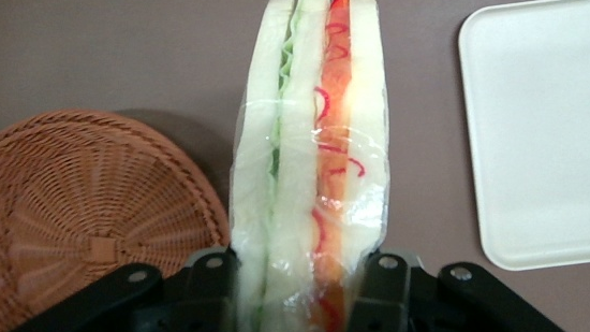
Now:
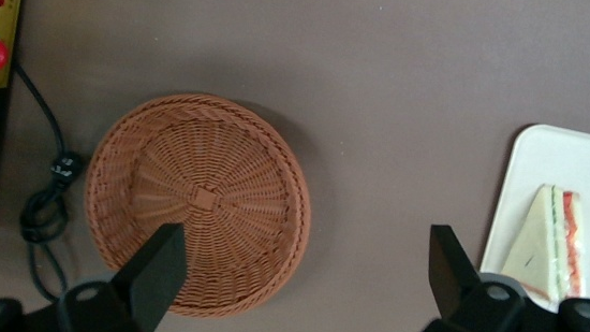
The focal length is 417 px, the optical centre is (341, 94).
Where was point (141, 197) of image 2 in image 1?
[26, 276]
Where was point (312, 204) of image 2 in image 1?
hidden
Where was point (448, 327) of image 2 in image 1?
on the gripper
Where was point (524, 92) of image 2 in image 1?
out of view
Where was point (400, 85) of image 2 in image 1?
hidden
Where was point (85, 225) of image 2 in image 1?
out of view
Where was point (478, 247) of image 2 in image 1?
[467, 192]
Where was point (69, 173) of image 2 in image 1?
out of view
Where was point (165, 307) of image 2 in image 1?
on the gripper
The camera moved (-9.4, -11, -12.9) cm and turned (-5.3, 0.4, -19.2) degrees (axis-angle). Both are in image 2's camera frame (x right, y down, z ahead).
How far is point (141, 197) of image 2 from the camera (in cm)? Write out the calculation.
In image 1: (26, 276)
Lens distortion: small
Corrected for the turn = (26, 276) rotated by (5.3, -0.4, 19.2) degrees = (-6, 123)
Shift in x = -6 − 141 = -147 px
Pixels from centre = -6 − 341 = -347 px
Depth = (focal length × move right − pixels from centre × move ahead) ÷ shift = (417 × (-9.4) − (-347) × (-12.9)) ÷ (-147) = (-3919.8 − 4476.3) ÷ (-147) = -8396.1 ÷ (-147) = 57.1 cm
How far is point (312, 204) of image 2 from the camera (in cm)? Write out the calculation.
In image 1: hidden, so can't triangulate
Depth by eye ≈ 56.9 cm
